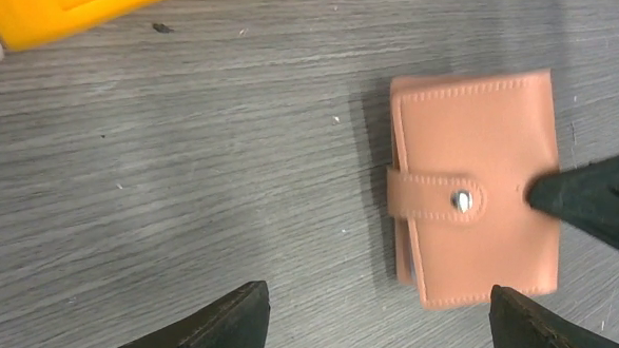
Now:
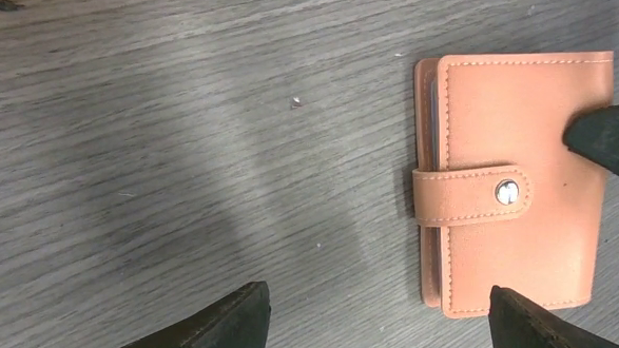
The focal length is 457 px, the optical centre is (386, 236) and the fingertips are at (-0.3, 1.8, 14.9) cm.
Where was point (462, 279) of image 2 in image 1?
[434, 273]
